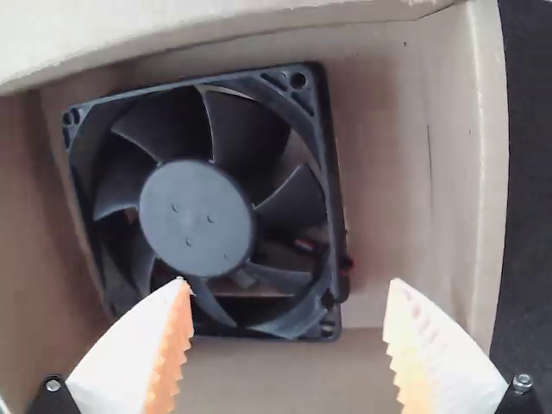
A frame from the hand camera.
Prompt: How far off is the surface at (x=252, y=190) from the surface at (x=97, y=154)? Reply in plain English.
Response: Roughly 6.3 cm.

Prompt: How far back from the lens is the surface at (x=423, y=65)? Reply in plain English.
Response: It's roughly 15.0 cm from the lens.

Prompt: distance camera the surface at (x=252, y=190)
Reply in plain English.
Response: 16.0 cm or so.

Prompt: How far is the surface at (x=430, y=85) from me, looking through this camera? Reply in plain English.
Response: It's 14.1 cm away.

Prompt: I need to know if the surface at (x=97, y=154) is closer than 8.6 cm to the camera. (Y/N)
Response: N.

